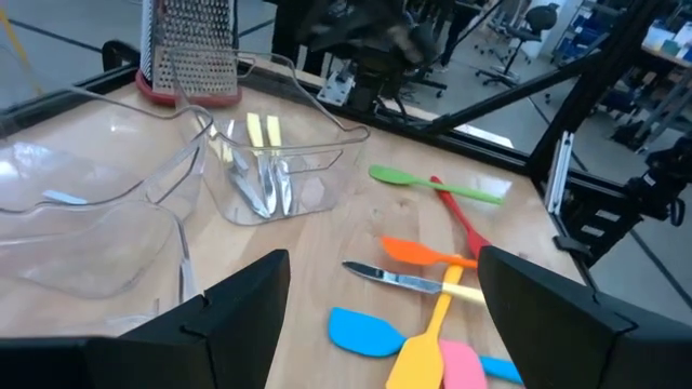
Q: Depth to the spot at pixel <440, 290>, please.
A: That's 14.0 inches.
Q: Which object, the spot at pixel <443, 149> or the spot at pixel <428, 197>, has more distance to the camera?
A: It's the spot at pixel <443, 149>.
Q: Find the depth of the spot at pixel <23, 239>.
A: 11.2 inches, roughly.
Q: In terms of distance to the camera, which is greater: the spot at pixel <42, 95> or the spot at pixel <514, 98>?
A: The farther one is the spot at pixel <514, 98>.
Q: How much distance separates the camera from the spot at pixel <394, 239>?
A: Its depth is about 15.4 inches.
Q: What's the as-the-crow-flies distance from the spot at pixel <443, 149> to the spot at pixel <514, 98>?
A: 5.7 inches
Q: Please determine how far apart the spot at pixel <394, 239> and the spot at pixel <42, 95> are.
A: approx 18.2 inches
